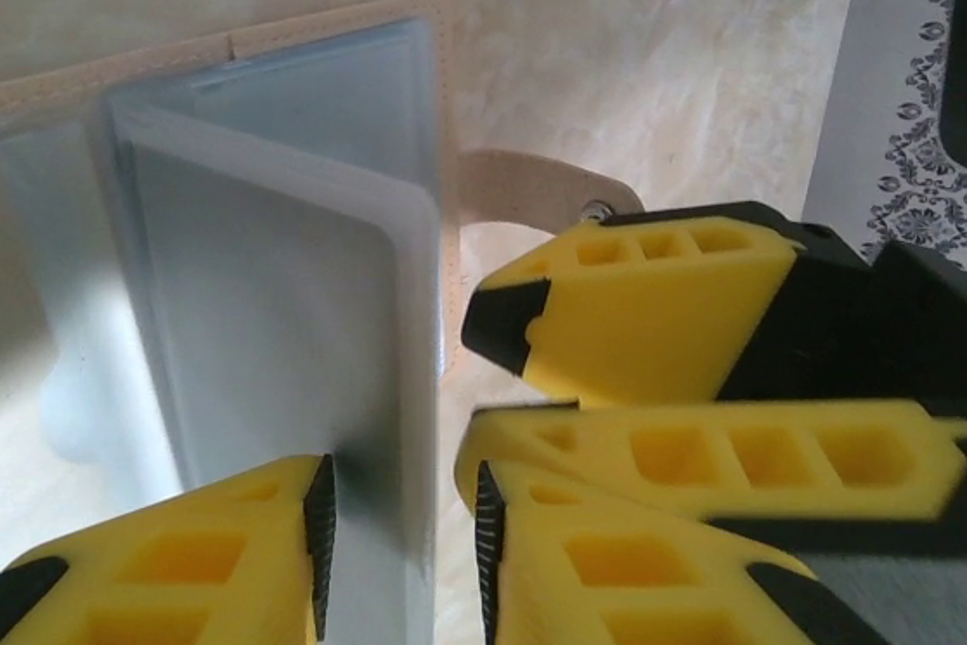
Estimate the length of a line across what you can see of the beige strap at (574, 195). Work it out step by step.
True size: about 4.7 cm
Opposite edges: (459, 185), (640, 202)
Size in the image = sqrt((640 - 459)^2 + (202 - 185)^2) = 182 px
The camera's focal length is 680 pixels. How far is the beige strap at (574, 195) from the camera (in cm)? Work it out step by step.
Depth = focal length * true size / size in the image = 680 * 4.7 / 182 = 17.6 cm
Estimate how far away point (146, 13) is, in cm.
10.8
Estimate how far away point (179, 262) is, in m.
0.110
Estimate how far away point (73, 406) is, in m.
0.116
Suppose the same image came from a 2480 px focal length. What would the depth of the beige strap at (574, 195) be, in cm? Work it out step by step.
Depth = focal length * true size / size in the image = 2480 * 4.7 / 182 = 64.0 cm
